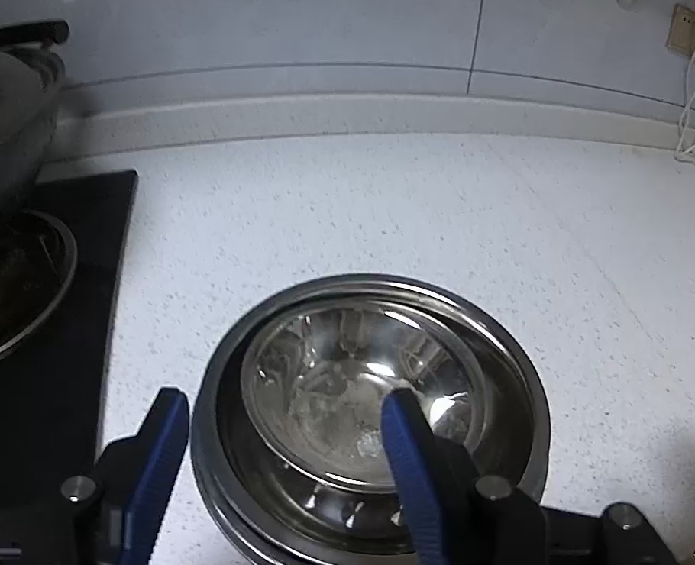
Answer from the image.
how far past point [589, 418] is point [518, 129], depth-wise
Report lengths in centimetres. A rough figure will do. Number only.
34
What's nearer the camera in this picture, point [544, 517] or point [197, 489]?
point [544, 517]
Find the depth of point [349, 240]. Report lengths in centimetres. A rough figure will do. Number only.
41
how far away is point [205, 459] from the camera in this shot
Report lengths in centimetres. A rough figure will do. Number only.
21
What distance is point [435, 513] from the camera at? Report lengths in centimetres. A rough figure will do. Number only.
8
